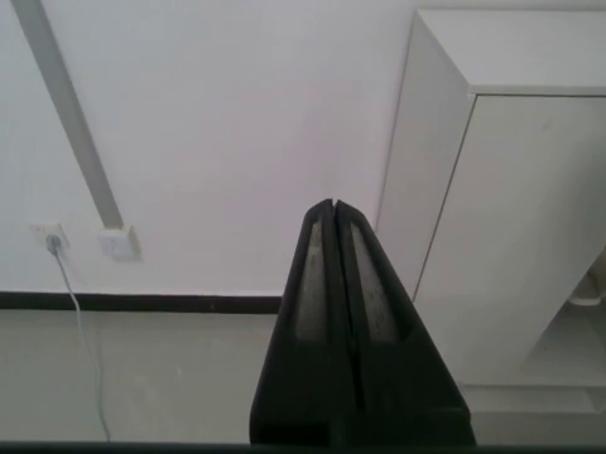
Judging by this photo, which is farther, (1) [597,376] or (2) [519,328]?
(1) [597,376]

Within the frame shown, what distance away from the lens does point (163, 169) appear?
2.564 feet

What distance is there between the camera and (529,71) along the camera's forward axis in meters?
0.42

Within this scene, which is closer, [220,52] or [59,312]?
[220,52]

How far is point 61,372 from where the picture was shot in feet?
3.16

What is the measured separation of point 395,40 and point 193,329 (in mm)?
798

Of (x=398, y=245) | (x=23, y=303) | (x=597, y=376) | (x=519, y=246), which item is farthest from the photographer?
(x=23, y=303)

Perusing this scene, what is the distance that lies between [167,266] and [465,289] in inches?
26.03

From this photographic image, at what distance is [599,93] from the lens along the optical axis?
1.318 feet

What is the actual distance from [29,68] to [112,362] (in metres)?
0.67

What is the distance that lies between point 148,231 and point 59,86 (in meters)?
0.33

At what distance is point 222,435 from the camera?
85.0 cm

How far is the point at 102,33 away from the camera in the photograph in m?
0.62

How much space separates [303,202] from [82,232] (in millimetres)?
488

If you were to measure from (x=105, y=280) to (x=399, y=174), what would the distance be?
747 mm

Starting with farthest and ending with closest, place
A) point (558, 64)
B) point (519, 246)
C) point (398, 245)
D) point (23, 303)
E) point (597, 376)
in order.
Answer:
point (23, 303) > point (597, 376) > point (398, 245) > point (519, 246) > point (558, 64)

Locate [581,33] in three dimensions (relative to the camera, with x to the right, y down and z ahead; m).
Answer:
(0.348, -0.243, 0.518)

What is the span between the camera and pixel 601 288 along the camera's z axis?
28.73 inches

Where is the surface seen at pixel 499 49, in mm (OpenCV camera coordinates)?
(220, -199, 464)

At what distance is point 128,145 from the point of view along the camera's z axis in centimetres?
74.5

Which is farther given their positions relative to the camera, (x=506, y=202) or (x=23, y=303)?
(x=23, y=303)

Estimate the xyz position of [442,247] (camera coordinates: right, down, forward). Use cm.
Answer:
(18.1, 2.7, 53.7)

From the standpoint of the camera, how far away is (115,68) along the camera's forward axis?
0.65 meters
